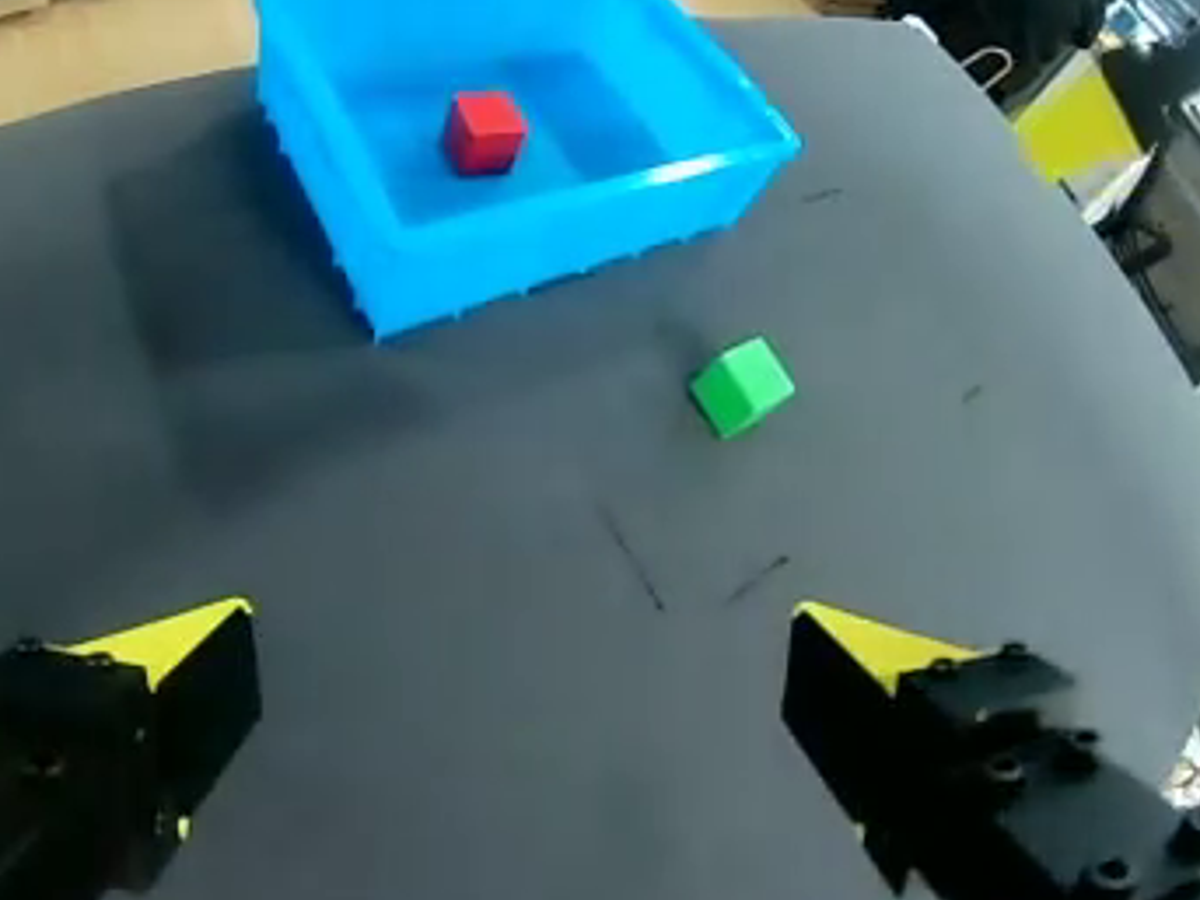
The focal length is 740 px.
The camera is 261 millimetres above the table.
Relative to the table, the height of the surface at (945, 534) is 0 millimetres.
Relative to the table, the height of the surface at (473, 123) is 35 millimetres.
